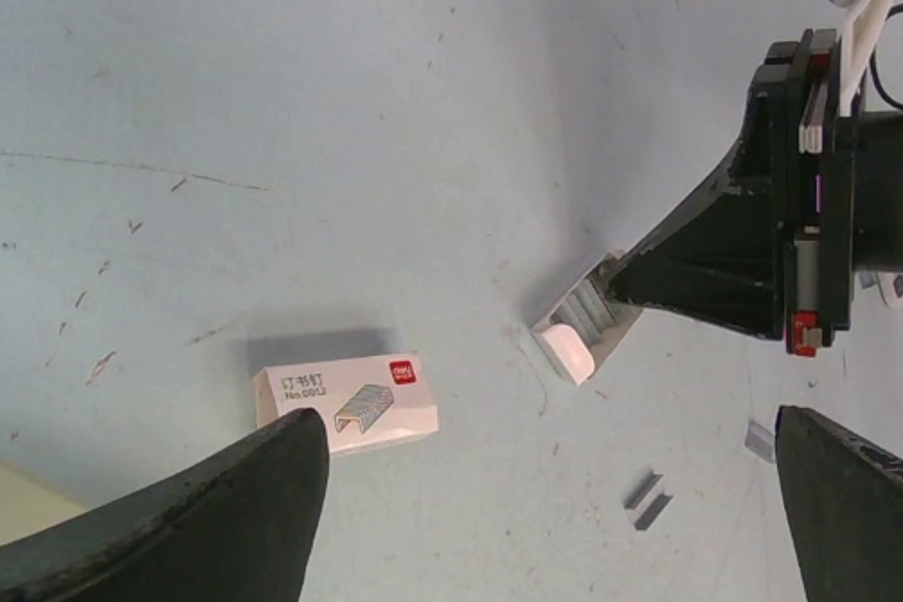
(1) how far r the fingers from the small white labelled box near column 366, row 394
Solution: Around 4.7 inches, I'd say.
